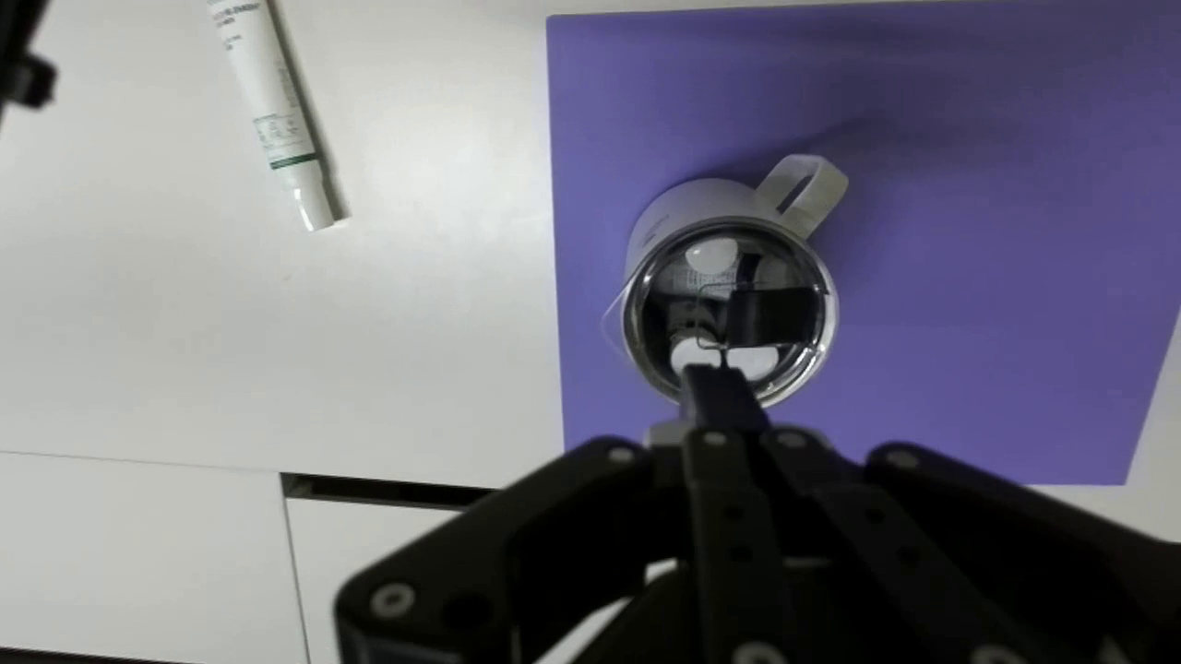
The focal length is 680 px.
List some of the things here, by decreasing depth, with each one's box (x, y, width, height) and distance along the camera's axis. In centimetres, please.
purple mat: [548, 0, 633, 484]; 35.0 cm
white mug: [615, 155, 233, 251]; 32.9 cm
white tube: [206, 0, 128, 231]; 32.2 cm

